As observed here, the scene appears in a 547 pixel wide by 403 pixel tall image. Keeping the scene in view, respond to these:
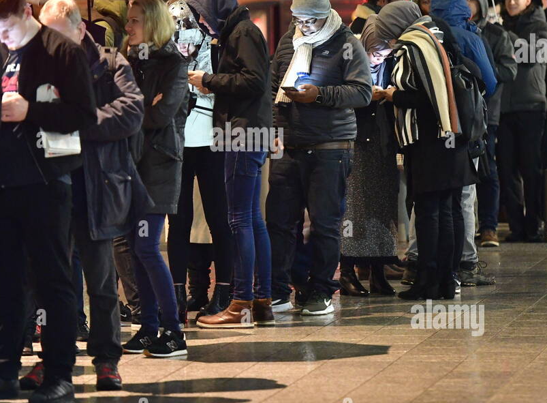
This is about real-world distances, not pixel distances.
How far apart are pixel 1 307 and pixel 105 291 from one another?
1.94 feet

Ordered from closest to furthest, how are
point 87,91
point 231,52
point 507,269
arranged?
point 87,91 < point 231,52 < point 507,269

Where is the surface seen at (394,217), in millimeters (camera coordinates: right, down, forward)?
(805, 109, 20041)

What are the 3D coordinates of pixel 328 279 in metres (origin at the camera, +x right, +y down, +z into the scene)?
(0.34, 0.47, 18.46)

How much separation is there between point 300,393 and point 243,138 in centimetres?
344

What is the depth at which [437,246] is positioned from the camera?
19498 mm

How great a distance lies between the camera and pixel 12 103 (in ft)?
44.6

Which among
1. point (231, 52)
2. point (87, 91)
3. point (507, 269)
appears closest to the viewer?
point (87, 91)

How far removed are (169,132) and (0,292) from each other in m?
2.30

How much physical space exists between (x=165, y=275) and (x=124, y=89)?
1.40 metres

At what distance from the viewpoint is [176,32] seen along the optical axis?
1760 cm

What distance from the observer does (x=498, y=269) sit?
2215 centimetres

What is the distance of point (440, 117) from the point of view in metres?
19.1

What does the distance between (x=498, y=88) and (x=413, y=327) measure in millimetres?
6586

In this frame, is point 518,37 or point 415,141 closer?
point 415,141

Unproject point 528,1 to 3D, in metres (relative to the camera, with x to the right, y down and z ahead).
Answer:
(2.14, -1.67, 25.29)

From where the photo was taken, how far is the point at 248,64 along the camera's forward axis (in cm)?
1718

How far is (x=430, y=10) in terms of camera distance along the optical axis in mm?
20077

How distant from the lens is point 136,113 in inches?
579

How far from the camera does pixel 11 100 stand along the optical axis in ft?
44.6

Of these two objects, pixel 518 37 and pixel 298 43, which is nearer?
pixel 298 43

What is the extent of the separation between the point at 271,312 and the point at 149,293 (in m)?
2.21
